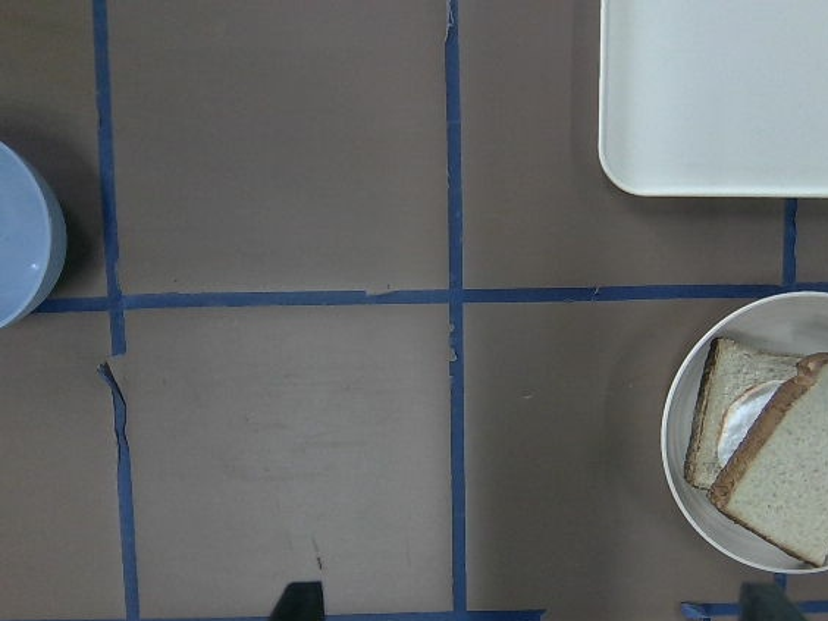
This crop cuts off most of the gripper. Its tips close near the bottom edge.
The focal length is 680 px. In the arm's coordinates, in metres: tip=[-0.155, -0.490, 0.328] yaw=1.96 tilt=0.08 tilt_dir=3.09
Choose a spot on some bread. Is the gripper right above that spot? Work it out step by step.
Bread: pixel (811, 454)
Where the gripper would land: (479, 415)
Gap right in the image ≈ 0.220 m
Gap up in the image ≈ -0.024 m
Image right, in the arm's axes = (cos(yaw), sin(yaw)) = (cos(1.96), sin(1.96)) = (-0.379, 0.925)
Image up, in the arm's axes = (-sin(yaw), cos(yaw)) = (-0.925, -0.379)
Move = gap right * image right + gap up * image up = 0.220 * (-0.379, 0.925) + (-0.024) * (-0.925, -0.379) = (-0.061, 0.213) m
Target = tip + move = (-0.155, -0.490) + (-0.061, 0.213) = (-0.216, -0.277) m
Length of the move = sqrt((-0.061)^2 + 0.213^2) = 0.222 m
Lined up (within 0.02 m)? 0.222 >= 0.02, so no
